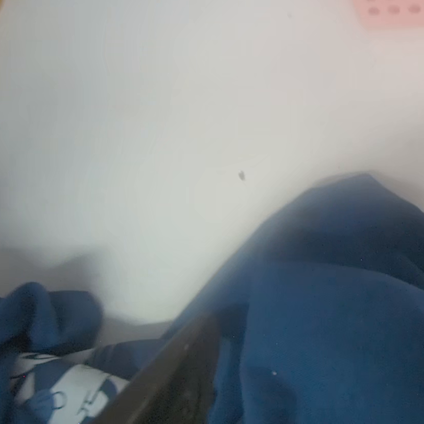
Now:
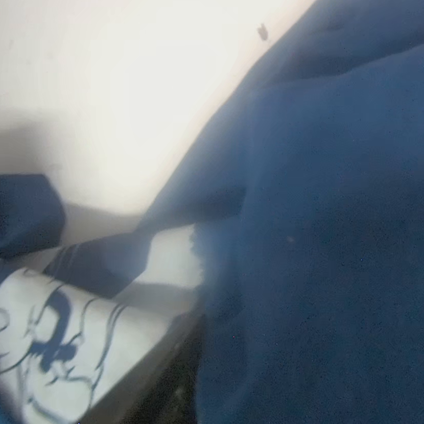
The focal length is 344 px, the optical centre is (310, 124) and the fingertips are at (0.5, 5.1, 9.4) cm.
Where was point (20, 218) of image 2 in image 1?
[74, 323]
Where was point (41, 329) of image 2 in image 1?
[93, 407]
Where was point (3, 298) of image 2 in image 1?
[64, 384]
